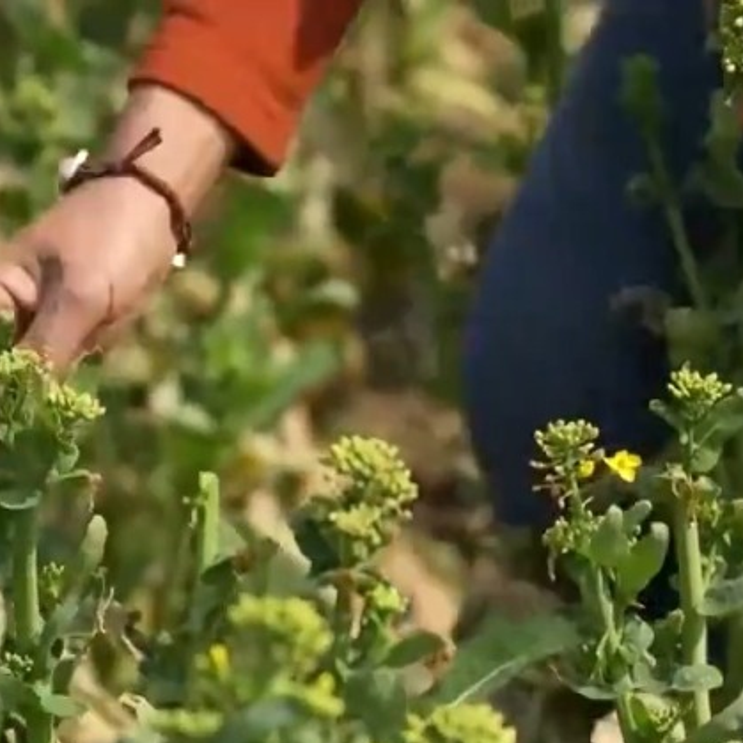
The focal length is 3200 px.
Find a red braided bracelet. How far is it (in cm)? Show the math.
Location: (139, 174)
Opposite edges: (82, 151), (188, 222)
Apparent span = √((188 − 82)² + (222 − 151)²) = 128 px
Physical span ≈ 6.2 cm
Distance = focal length × physical span / apparent span = 3200 × 6.2 / 128 = 155.0 cm
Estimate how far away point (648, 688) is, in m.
1.313
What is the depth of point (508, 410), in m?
1.728
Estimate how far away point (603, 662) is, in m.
1.307
